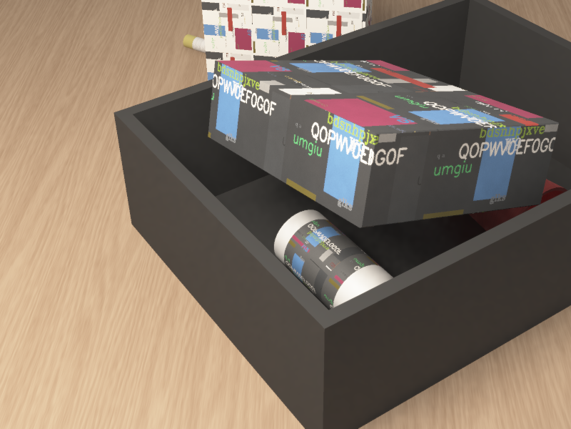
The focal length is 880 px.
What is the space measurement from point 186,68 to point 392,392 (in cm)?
53.5

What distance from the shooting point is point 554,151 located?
2.857ft

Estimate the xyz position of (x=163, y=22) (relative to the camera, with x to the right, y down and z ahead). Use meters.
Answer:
(-0.156, -0.244, 1.125)

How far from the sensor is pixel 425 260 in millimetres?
761

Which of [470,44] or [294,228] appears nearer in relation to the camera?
[294,228]

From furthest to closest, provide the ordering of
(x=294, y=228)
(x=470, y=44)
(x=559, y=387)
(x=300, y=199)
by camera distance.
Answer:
(x=470, y=44) → (x=300, y=199) → (x=294, y=228) → (x=559, y=387)

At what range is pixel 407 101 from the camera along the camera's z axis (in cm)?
66.0

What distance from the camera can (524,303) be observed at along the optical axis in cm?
67.2

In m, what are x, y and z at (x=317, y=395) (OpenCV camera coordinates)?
(0.022, 0.119, 0.586)

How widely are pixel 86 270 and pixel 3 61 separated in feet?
1.324

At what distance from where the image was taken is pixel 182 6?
45.72 inches

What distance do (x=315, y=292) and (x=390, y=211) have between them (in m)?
0.136

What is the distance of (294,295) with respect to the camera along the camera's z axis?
0.563 metres

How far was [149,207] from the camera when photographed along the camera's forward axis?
74.8 centimetres

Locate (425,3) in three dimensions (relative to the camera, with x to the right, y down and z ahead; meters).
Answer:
(0.183, -0.275, 1.155)

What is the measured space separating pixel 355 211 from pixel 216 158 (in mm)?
259

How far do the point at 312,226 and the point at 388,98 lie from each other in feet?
0.408

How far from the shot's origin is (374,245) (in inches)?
30.62

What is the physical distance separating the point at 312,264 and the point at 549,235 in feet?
0.595

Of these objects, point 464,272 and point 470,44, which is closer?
point 464,272

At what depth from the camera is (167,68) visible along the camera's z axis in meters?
1.034

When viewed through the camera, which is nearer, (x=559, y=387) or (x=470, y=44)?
(x=559, y=387)

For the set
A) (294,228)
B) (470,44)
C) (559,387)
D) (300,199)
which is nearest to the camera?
(559,387)
